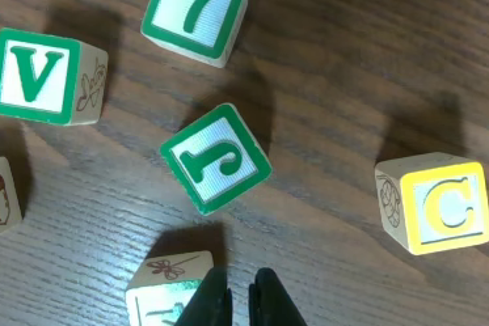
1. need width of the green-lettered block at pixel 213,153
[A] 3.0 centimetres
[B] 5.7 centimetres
A
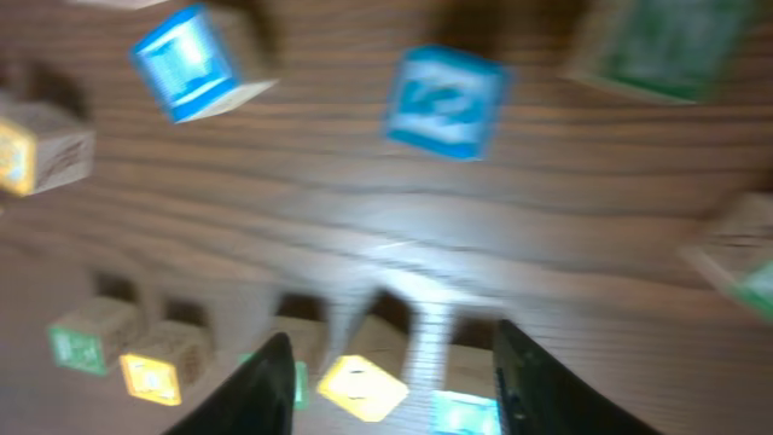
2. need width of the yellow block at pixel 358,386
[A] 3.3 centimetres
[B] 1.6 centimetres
A
